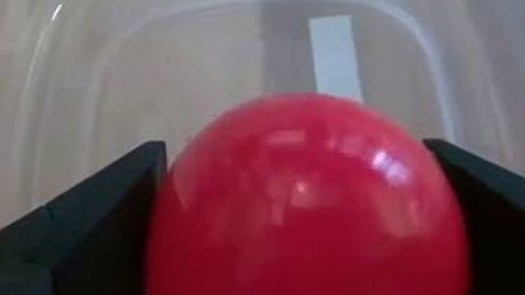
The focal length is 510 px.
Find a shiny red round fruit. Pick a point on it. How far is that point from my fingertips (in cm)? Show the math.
Where the fingertips would meet: pixel (298, 162), depth: about 10.9 cm
Shiny red round fruit: pixel (307, 220), depth: about 7.0 cm
Forward = object depth - fingertip depth = 7.0 - 10.9 = -3.9 cm
Right of the fingertips: about -0.2 cm
Down from the fingertips: about 0.1 cm
Distance = sqrt(forward^2 + right^2 + down^2) = sqrt((-3.9)^2 + (-0.2)^2 + 0.1^2) = 3.9 cm
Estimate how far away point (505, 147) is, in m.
0.138
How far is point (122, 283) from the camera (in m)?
0.080
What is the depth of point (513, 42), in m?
0.147
